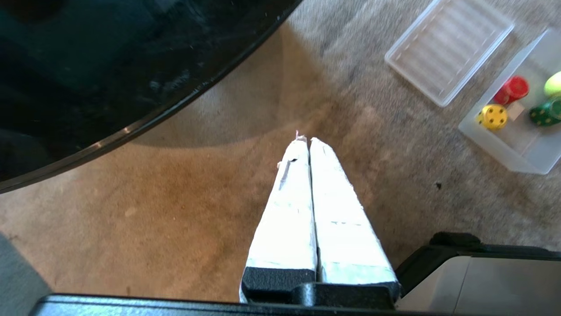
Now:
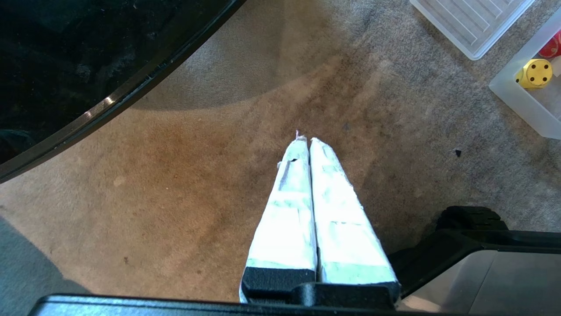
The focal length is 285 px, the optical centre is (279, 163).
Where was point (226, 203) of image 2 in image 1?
[229, 232]
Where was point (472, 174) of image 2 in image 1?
[454, 205]
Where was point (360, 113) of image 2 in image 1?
[349, 150]
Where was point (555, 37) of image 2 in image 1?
[504, 89]
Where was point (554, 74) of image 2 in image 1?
[510, 117]
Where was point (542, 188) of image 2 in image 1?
[518, 217]
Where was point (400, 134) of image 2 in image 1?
[386, 169]
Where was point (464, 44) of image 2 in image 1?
[433, 94]
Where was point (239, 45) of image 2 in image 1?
[244, 94]
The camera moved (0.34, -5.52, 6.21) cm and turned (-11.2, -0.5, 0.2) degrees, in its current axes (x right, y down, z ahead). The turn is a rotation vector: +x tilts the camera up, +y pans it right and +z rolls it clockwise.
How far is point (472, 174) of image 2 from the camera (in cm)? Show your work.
In image 1: (454, 205)
Lens distortion: small
With the camera's turn undone = (454, 205) rotated by (11.2, 0.5, -0.2) degrees = (456, 148)
Shift in y = 148 − 174 = -26 px
Pixels from centre = 148 − 163 = -15 px
Depth = (focal length × move down − pixels from centre × move ahead) ÷ shift = (285 × (-5.52) − (-15) × 6.21) ÷ (-26) = (-1573.2 − (-93.15)) ÷ (-26) = -1480.05 ÷ (-26) = 56.9 cm
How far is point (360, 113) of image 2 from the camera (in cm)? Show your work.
In image 1: (349, 150)
Lens distortion: small
With the camera's turn undone = (349, 150) rotated by (11.2, 0.5, -0.2) degrees = (354, 93)
Shift in y = 93 − 113 = -20 px
Pixels from centre = 93 − 163 = -70 px
Depth = (focal length × move down − pixels from centre × move ahead) ÷ shift = (285 × (-5.52) − (-70) × 6.21) ÷ (-20) = (-1573.2 − (-434.7)) ÷ (-20) = -1138.5 ÷ (-20) = 56.9 cm
